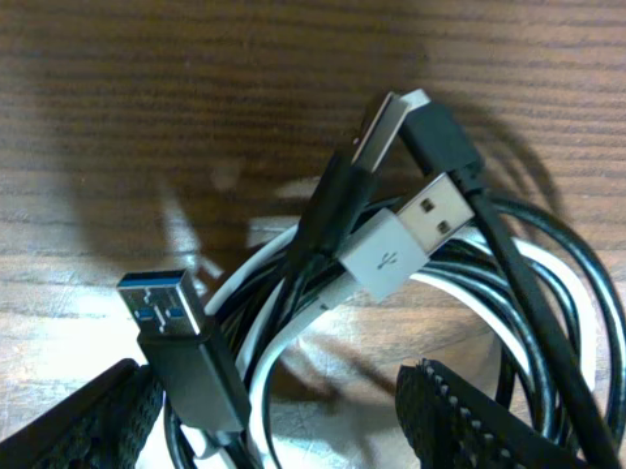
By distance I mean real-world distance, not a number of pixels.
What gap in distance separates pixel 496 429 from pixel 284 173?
0.074 meters

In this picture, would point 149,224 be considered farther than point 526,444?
Yes

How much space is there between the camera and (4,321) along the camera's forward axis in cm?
11.0

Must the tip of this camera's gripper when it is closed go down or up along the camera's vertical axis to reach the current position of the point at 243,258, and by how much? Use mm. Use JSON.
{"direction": "up", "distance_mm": 27}

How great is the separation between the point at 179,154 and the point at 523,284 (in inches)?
3.30

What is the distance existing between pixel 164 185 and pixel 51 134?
0.029 metres

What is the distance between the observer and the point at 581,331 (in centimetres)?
12.4

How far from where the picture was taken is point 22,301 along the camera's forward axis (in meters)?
0.109

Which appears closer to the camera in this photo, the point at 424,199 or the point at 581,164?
the point at 424,199

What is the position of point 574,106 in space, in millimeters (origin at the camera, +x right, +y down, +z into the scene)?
(73, -36, 123)

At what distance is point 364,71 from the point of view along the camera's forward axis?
0.354ft

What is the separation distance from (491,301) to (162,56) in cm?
10.6

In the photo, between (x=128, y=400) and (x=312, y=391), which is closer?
(x=128, y=400)

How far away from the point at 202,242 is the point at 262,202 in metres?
0.020

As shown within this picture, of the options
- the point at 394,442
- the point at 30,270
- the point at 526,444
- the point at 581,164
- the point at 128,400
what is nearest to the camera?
the point at 526,444

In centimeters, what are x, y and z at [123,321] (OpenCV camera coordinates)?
(-5.4, 2.5, 11.7)

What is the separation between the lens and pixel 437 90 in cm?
11.3

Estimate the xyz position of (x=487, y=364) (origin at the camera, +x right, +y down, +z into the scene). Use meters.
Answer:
(0.060, 0.045, 0.150)

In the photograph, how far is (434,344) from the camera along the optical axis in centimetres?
14.3

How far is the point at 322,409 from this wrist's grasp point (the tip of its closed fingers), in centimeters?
5.5

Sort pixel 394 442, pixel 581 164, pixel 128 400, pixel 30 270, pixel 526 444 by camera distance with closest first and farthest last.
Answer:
1. pixel 526 444
2. pixel 128 400
3. pixel 30 270
4. pixel 581 164
5. pixel 394 442

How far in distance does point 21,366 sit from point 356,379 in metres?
0.102

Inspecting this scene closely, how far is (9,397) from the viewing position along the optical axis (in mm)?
117

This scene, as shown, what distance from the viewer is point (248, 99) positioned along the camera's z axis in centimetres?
10.4

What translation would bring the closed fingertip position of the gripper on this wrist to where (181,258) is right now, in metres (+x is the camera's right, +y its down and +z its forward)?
(-0.028, -0.027, 0.020)

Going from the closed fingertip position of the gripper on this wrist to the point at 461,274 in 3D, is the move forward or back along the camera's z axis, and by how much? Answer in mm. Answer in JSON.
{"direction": "forward", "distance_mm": 20}

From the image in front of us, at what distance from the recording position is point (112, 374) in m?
0.080
